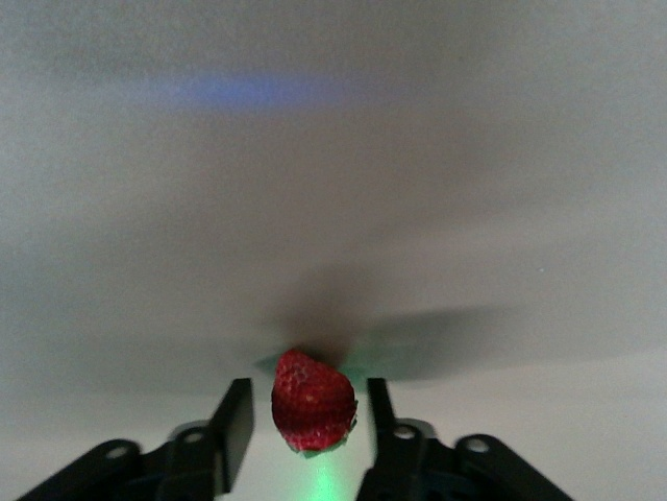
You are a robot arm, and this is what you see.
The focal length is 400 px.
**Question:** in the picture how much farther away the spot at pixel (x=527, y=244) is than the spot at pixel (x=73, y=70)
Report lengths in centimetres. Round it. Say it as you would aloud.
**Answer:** Three centimetres

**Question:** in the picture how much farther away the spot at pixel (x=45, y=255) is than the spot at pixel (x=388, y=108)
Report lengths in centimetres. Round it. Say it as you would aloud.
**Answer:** Three centimetres

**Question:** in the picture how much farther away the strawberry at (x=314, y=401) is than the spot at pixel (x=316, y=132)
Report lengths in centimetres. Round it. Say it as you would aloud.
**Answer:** Four centimetres

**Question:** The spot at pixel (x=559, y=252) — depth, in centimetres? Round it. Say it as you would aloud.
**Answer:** Eleven centimetres

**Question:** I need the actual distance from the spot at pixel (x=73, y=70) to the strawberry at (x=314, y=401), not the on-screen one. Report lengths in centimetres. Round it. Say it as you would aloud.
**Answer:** Eleven centimetres

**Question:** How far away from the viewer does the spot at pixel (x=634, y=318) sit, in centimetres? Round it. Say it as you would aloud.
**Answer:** Thirteen centimetres

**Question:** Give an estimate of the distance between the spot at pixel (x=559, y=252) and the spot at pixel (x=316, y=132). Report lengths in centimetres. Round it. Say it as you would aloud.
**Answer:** Eight centimetres

